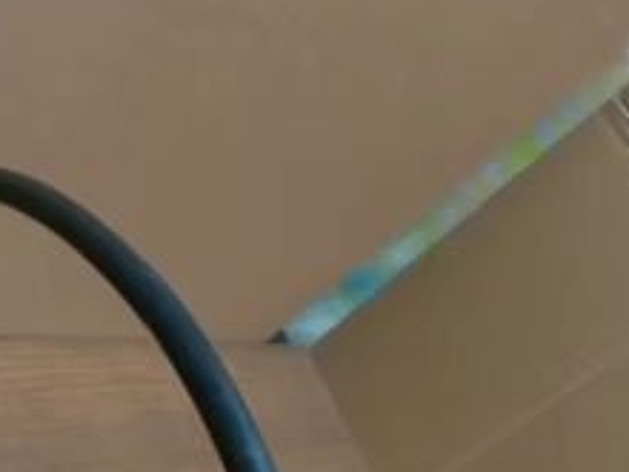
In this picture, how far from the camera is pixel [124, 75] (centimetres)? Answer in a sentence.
Pixel [124, 75] sits 59.7 centimetres from the camera.

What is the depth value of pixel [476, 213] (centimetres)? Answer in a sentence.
Seen from the camera, pixel [476, 213] lies at a depth of 99.5 centimetres.

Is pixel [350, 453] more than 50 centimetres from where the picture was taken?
yes

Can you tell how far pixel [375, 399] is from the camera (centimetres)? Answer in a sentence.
Pixel [375, 399] has a depth from the camera of 104.2 centimetres.

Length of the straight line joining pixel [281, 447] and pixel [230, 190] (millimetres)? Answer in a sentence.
Pixel [281, 447] and pixel [230, 190] sit about 314 millimetres from each other.

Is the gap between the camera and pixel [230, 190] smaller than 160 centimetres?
yes

